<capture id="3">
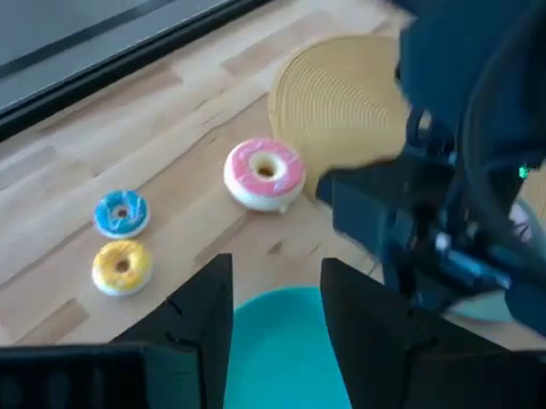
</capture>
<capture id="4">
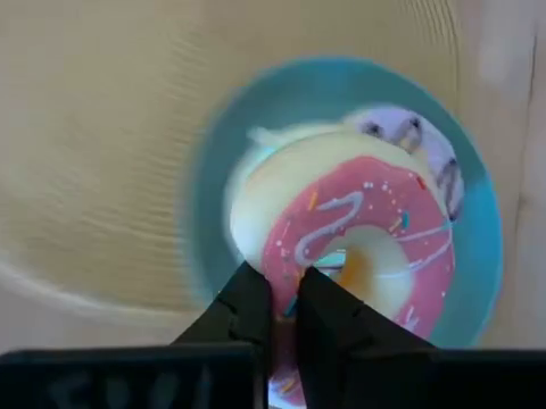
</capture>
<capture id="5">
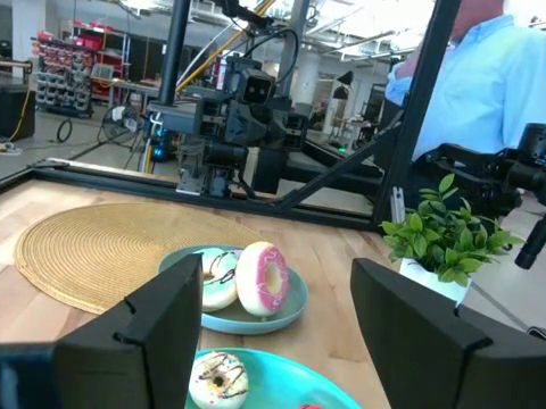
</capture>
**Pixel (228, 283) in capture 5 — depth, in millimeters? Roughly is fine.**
413mm.

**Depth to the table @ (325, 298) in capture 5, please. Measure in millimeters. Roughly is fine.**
504mm.

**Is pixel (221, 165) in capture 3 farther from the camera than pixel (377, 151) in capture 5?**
Nope.

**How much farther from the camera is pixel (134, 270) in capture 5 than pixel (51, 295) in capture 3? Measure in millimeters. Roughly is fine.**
126mm.

